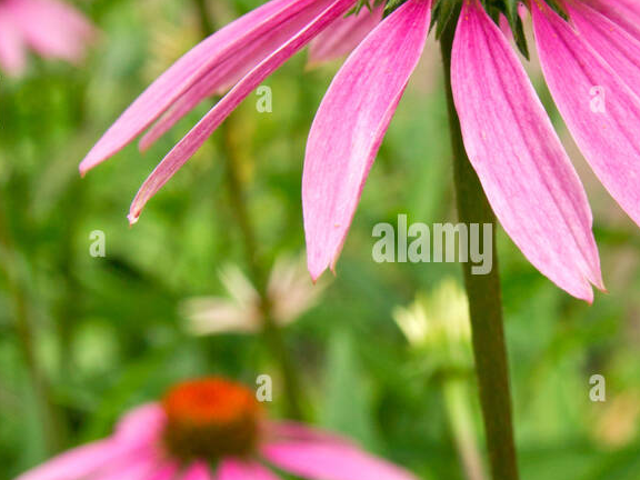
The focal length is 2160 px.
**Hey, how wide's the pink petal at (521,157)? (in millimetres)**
about 10 mm

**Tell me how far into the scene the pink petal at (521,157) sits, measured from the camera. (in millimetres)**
about 242 mm

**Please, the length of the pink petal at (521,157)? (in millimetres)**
about 35 mm

